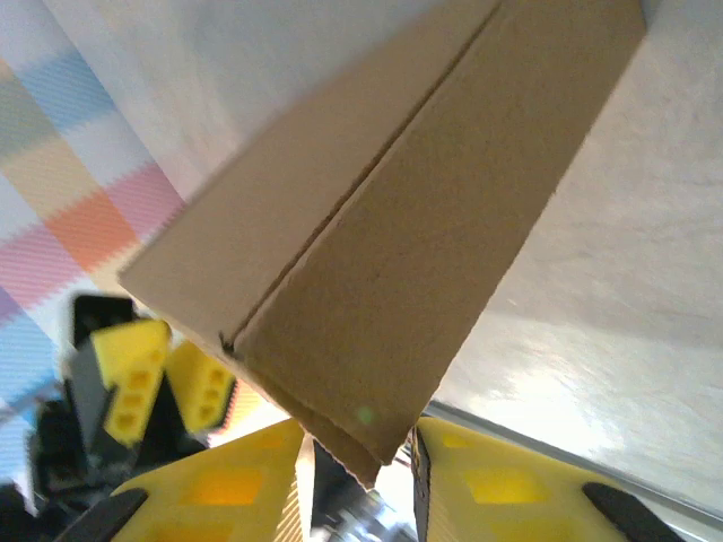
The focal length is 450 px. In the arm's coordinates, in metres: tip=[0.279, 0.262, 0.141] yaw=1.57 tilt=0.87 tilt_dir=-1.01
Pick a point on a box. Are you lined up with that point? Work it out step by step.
Box: at (334, 265)
Where the gripper would land if it went straight down: (363, 439)
Offset right in the picture ≈ -0.017 m
Offset up in the picture ≈ 0.035 m
Picture right, in the arm's axes = (cos(yaw), sin(yaw)) = (cos(1.57), sin(1.57)) = (0.001, 1.000)
Picture up, in the arm's axes = (-sin(yaw), cos(yaw)) = (-1.000, 0.001)
Move = offset right × picture right + offset up × picture up = -0.017 × (0.001, 1.000) + 0.035 × (-1.000, 0.001) = (-0.035, -0.017) m
New position = tip + move = (0.279, 0.262) + (-0.035, -0.017) = (0.244, 0.245) m
Length of the move = √((-0.035)² + (-0.017)²) = 0.039 m
Lined up (within 0.02 m)? 0.039 ≥ 0.02, so no
